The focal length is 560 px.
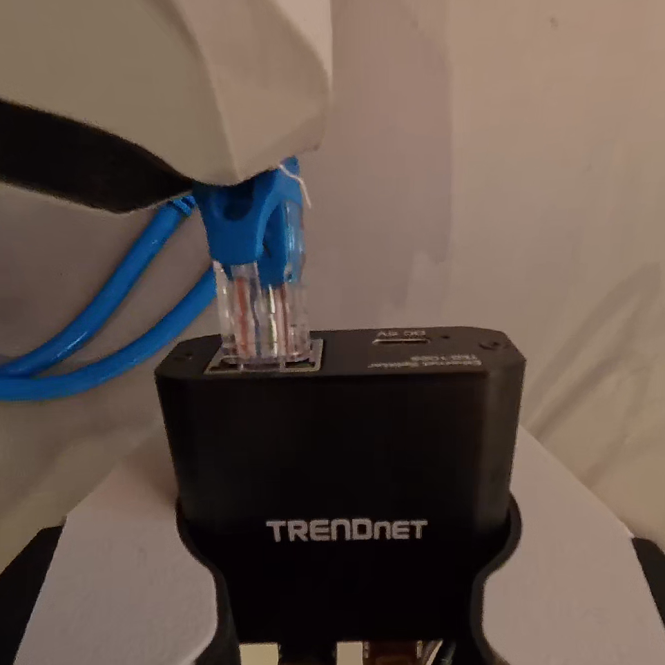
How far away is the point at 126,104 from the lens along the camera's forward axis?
0.052 m

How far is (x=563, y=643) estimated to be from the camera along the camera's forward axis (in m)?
0.064

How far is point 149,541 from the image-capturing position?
0.083 m

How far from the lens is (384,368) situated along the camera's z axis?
0.078m

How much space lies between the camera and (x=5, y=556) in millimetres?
161

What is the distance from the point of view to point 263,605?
8.6cm

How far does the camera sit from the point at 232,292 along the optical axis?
0.080 m

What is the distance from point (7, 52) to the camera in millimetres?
45

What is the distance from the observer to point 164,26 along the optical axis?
4.2 centimetres
